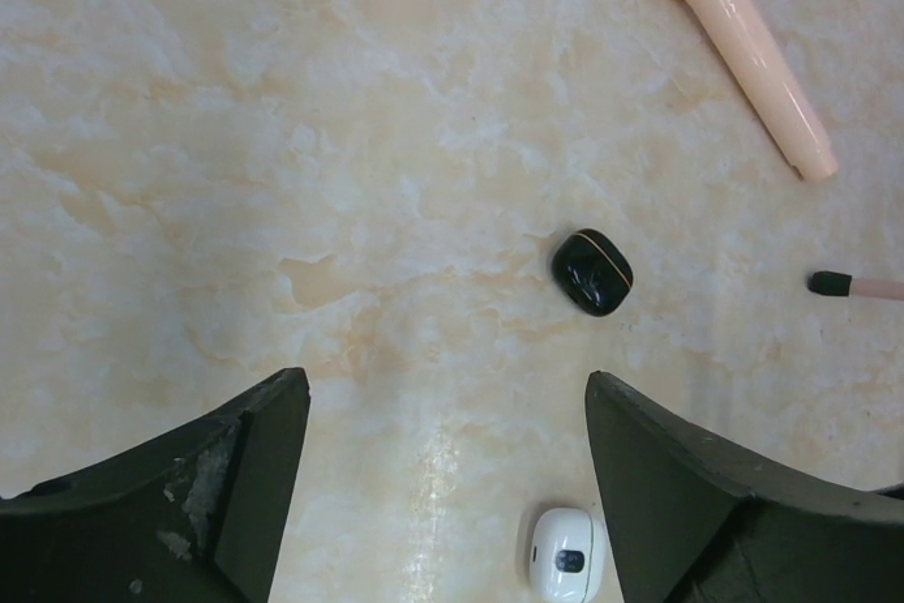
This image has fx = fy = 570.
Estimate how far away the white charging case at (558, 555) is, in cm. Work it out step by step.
Actual size ≈ 4.3 cm
Edge pixels: (531, 551), (603, 562)
Size in pixels = √((603 − 531)² + (562 − 551)²) = 73 px
Distance from the camera = focal length × actual size ÷ size in pixels = 570 × 4.3 ÷ 73 = 33.6 cm
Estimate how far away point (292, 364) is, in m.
0.30
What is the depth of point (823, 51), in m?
0.49
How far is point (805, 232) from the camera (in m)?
0.46
